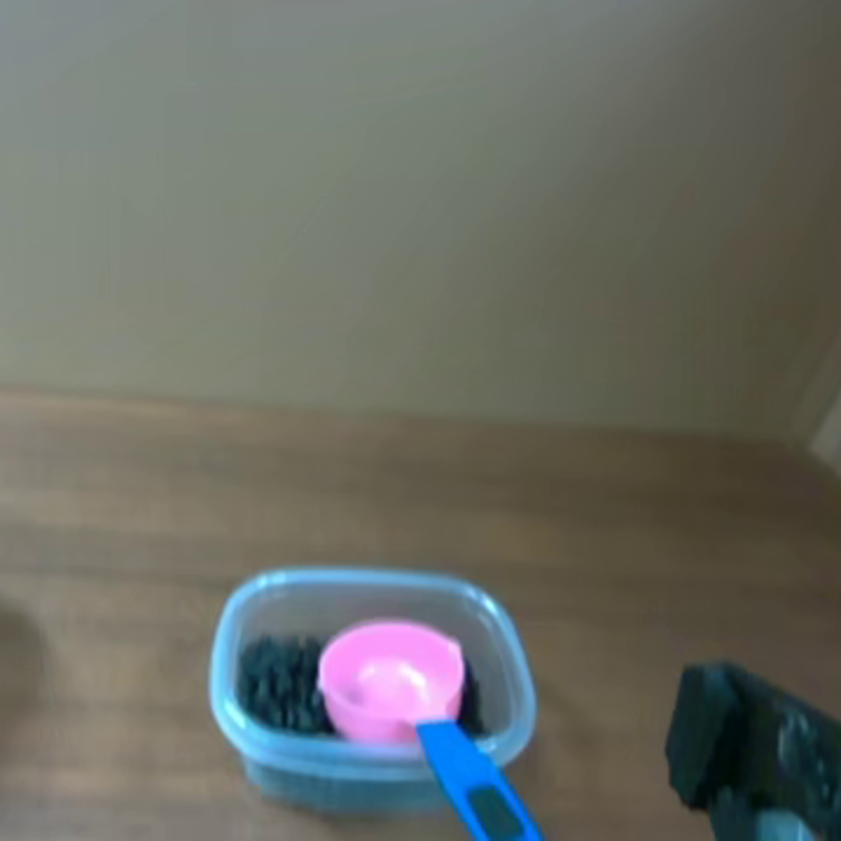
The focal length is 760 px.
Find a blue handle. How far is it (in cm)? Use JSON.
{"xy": [484, 797], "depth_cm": 30.9}
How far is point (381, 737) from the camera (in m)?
0.360
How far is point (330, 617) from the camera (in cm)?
43.8
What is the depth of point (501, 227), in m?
0.642
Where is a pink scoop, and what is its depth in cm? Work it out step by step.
Pixel: (391, 676)
Edges: (318, 682), (463, 682)
Apparent span = 463 - 318 = 145 px
Physical span ~ 7.5 cm
Depth = focal length * physical span / apparent span = 760 * 7.5 / 145 = 39.3 cm
